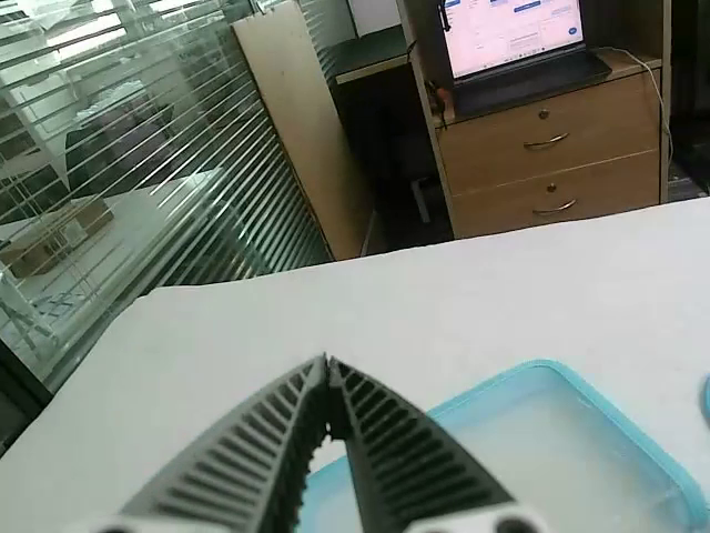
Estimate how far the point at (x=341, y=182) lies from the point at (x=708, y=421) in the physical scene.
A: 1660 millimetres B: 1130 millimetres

A

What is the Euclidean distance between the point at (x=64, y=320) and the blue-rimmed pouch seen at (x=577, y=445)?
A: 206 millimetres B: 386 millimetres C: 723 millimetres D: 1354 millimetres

C

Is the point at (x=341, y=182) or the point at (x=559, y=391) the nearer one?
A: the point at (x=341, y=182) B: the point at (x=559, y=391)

B

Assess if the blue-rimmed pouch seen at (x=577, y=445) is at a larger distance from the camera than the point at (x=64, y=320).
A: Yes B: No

B

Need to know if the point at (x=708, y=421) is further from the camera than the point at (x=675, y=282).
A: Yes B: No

B

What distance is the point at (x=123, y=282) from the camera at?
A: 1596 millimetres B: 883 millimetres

B

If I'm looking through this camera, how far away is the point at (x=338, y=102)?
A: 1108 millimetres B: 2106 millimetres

B

